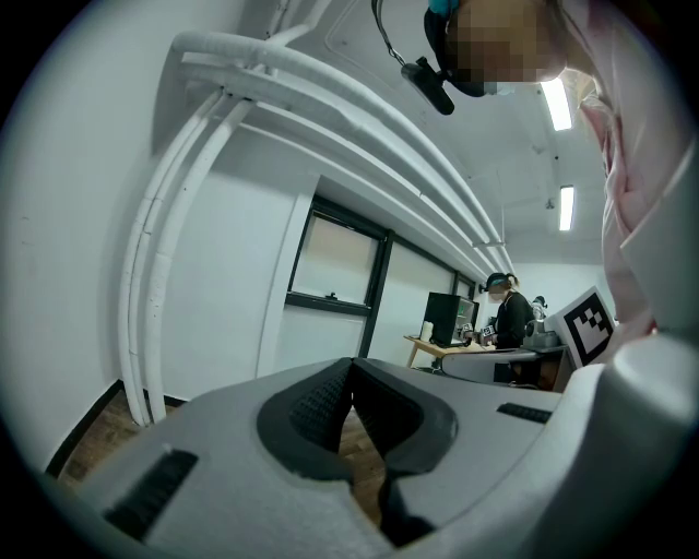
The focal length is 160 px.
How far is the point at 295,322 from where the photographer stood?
132.5cm

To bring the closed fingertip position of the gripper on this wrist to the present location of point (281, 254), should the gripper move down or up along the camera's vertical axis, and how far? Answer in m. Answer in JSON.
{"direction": "up", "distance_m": 0.196}

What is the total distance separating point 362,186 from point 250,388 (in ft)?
4.640

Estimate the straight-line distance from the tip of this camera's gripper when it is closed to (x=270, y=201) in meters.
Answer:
1.071

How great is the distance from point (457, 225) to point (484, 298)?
2227 mm

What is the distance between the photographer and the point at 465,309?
1457 millimetres

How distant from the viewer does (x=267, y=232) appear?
2.993 feet

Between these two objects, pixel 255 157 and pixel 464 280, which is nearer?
pixel 255 157

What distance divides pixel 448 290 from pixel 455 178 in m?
2.019

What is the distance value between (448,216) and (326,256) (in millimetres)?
1292

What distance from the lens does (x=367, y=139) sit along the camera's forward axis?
2.791 feet

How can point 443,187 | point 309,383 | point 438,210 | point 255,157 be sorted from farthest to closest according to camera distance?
1. point 438,210
2. point 443,187
3. point 255,157
4. point 309,383

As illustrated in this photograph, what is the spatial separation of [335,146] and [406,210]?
859 millimetres

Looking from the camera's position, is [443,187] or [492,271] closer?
[443,187]

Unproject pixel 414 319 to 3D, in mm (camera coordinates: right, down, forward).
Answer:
(888, 548, 2067)

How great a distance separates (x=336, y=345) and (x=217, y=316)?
42.18 inches

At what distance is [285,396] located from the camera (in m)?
0.060

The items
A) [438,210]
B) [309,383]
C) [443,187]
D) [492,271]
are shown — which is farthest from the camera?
[492,271]

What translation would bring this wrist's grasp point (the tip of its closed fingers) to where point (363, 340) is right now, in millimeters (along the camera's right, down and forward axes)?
(152, 590, 1531)

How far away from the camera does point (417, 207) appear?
1.545 meters

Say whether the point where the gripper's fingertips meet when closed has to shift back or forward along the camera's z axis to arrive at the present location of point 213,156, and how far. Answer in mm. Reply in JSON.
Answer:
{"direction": "forward", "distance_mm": 462}

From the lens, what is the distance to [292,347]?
1.320m

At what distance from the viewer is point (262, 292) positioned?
0.917 meters

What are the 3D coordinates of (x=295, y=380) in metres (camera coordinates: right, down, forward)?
(-0.027, 0.054, 0.076)

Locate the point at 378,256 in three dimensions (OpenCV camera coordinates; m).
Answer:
(0.325, -0.237, 1.715)

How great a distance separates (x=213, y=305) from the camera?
77.7cm

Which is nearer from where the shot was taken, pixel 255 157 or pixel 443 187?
pixel 255 157
